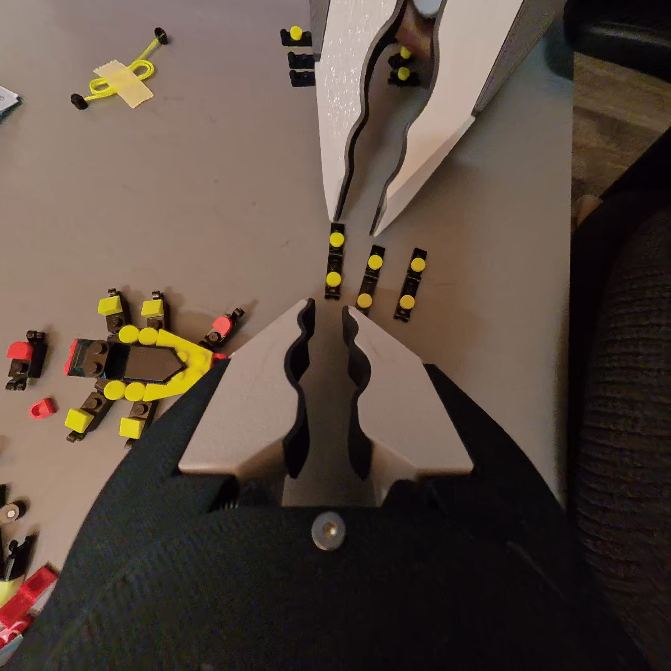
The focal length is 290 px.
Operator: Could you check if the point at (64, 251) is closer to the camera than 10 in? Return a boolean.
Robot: True
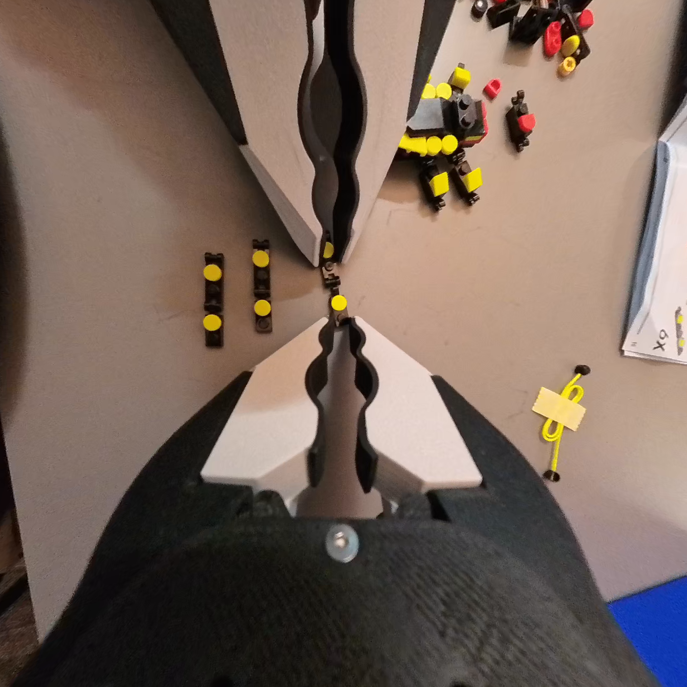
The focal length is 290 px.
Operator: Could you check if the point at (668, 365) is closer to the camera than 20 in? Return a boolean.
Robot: True
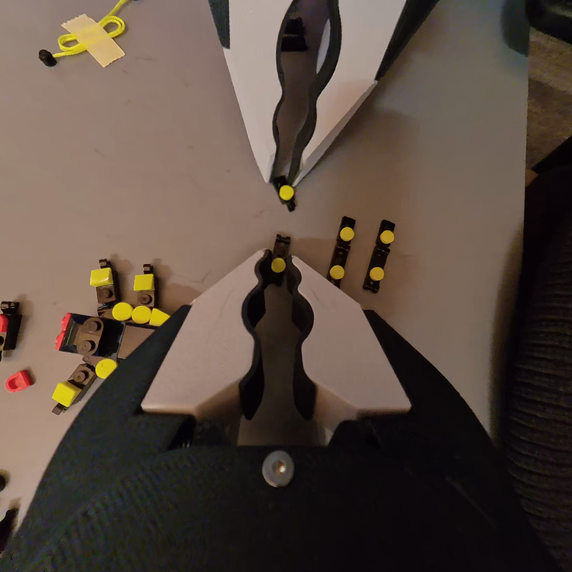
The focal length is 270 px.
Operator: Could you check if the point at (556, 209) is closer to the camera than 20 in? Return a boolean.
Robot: True
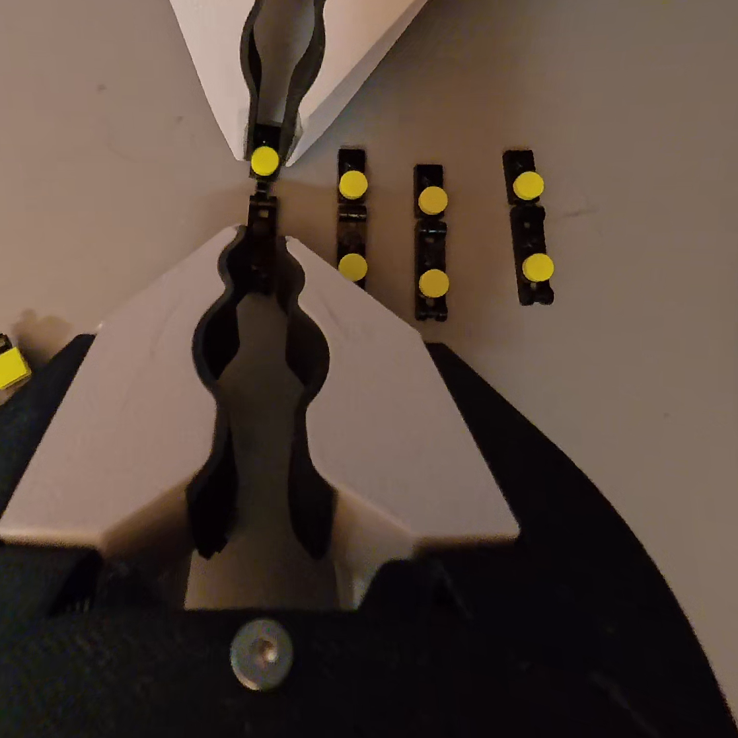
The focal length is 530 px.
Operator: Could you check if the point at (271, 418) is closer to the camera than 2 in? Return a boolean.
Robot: False
